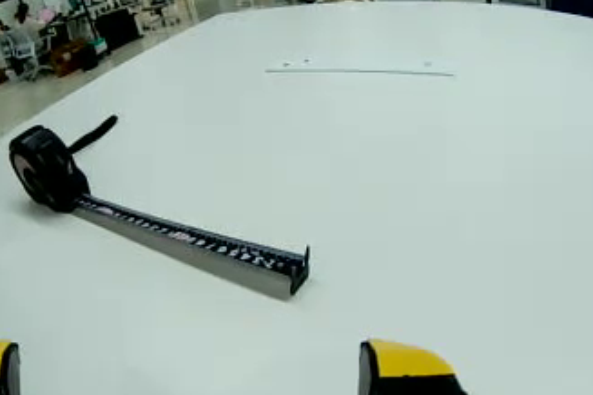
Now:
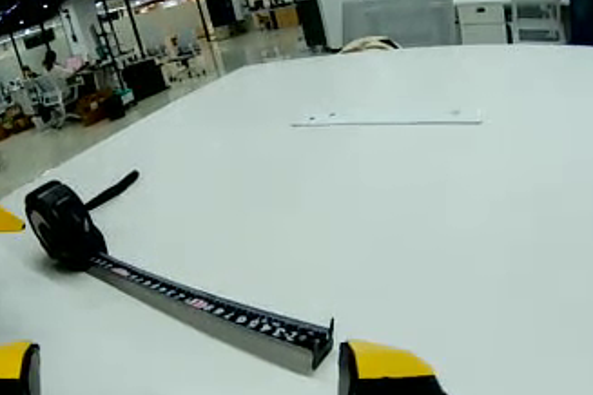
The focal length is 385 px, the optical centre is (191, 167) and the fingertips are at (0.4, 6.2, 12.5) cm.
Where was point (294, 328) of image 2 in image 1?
[272, 256]
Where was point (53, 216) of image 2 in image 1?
[38, 160]
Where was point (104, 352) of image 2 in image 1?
[92, 288]
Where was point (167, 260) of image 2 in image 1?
[148, 196]
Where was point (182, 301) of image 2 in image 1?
[165, 235]
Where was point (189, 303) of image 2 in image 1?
[172, 236]
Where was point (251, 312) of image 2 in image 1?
[230, 242]
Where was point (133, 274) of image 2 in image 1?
[116, 212]
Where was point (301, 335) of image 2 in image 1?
[279, 262]
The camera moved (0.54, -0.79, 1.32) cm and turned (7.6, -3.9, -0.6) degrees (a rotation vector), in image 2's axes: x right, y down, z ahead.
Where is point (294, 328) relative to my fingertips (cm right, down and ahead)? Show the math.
In image 1: (272, 256)
Lens distortion: too large to triangulate
Estimated depth ≈ 21.2 cm
Right of the camera ≈ 6.2 cm
Down from the camera ≈ 9.8 cm
Offset = (right, down, depth) - fingertips = (6.2, 9.8, 21.2) - (0.4, 6.2, 12.5) = (5.8, 3.6, 8.7) cm
If I closed now, would that point be between the fingertips? no
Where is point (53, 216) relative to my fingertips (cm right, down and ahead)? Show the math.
In image 1: (38, 160)
Lens distortion: too large to triangulate
Estimated depth ≈ 35.6 cm
Right of the camera ≈ -13.4 cm
Down from the camera ≈ 4.8 cm
Offset = (right, down, depth) - fingertips = (-13.4, 4.8, 35.6) - (0.4, 6.2, 12.5) = (-13.8, -1.4, 23.1) cm
If I closed now, would that point be between the fingertips? no
